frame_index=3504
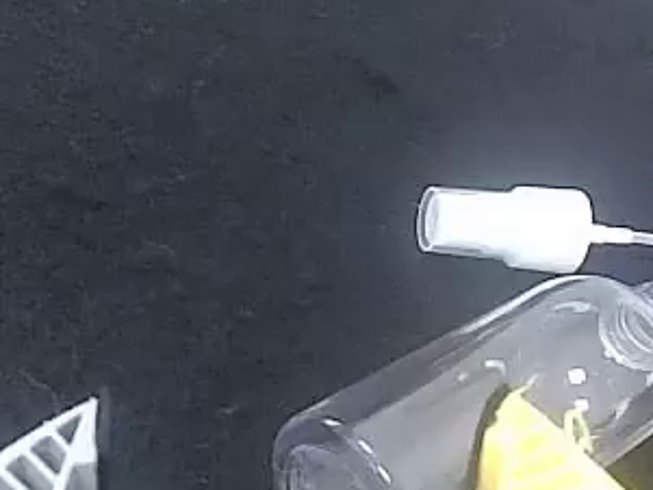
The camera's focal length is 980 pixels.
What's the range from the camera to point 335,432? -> approximately 180 mm
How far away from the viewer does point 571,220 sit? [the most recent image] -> approximately 259 mm
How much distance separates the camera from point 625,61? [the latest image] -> approximately 356 mm
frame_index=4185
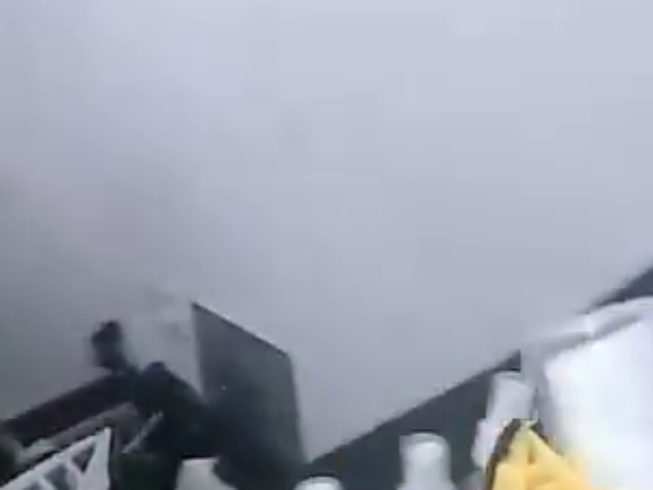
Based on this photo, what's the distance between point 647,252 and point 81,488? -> approximately 818 mm
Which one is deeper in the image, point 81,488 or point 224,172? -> point 224,172
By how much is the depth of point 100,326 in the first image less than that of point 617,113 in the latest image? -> 628 mm
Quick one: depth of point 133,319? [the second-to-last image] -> approximately 225 mm
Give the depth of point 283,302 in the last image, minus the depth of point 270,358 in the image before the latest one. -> 1170 mm
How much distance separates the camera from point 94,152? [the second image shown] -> approximately 1711 mm
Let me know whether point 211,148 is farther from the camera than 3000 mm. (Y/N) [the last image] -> N
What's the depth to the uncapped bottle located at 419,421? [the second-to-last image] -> approximately 184 mm
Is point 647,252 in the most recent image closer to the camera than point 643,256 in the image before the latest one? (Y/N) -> N
